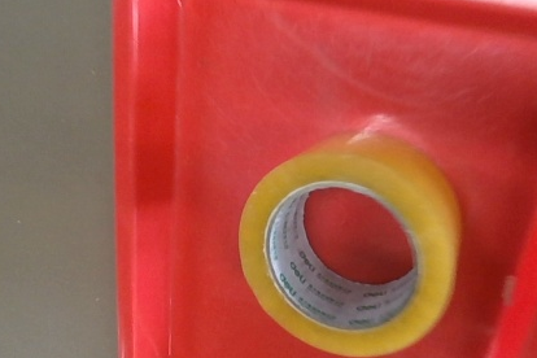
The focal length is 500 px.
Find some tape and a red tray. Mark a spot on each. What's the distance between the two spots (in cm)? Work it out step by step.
Tape: pixel (341, 315), depth ≈ 27.6 cm
Red tray: pixel (520, 79), depth ≈ 24.3 cm
Gap in the image plane ≈ 14.9 cm
Depth gap = 27.6 - 24.3 = 3.3 cm
Total distance = √(gap in the image plane² + depth gap²) = √(14.9² + 3.3²) = 15.3 cm
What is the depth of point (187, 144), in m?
0.32
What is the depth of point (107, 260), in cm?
37.6
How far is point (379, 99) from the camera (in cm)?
26.9
